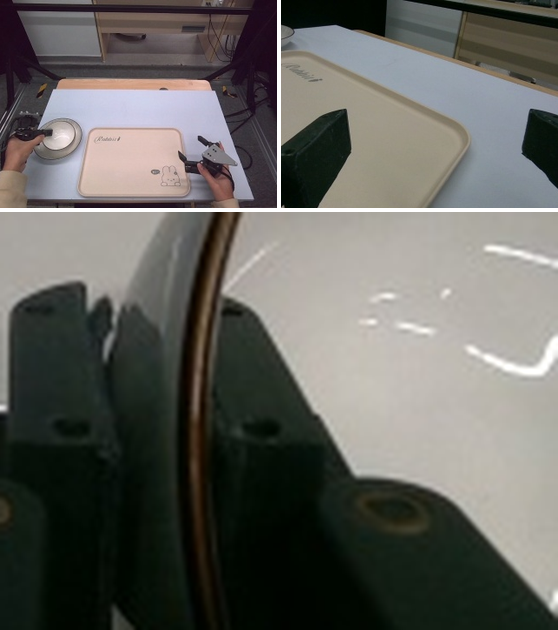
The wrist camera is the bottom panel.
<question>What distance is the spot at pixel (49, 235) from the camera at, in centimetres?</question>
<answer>about 15.1 cm</answer>
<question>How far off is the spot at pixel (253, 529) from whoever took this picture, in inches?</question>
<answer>about 3.0 in</answer>
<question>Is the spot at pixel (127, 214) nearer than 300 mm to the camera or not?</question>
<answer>yes</answer>
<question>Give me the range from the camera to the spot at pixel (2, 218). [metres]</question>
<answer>about 0.147 m</answer>
